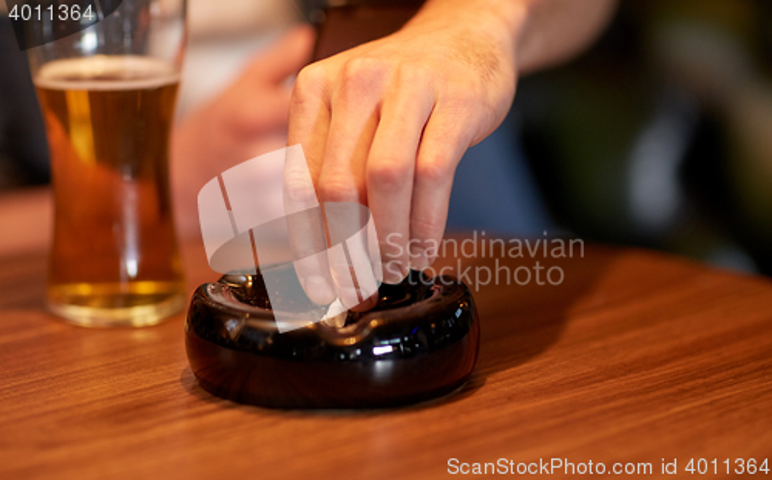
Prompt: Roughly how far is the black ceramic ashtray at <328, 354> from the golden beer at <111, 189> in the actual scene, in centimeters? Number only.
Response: 19.9

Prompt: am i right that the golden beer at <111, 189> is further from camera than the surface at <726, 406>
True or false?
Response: true

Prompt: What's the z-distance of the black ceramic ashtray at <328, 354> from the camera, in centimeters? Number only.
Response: 49.1

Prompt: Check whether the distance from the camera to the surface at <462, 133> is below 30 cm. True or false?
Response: false

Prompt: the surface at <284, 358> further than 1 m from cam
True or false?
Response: false

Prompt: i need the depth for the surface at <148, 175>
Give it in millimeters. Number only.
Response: 633

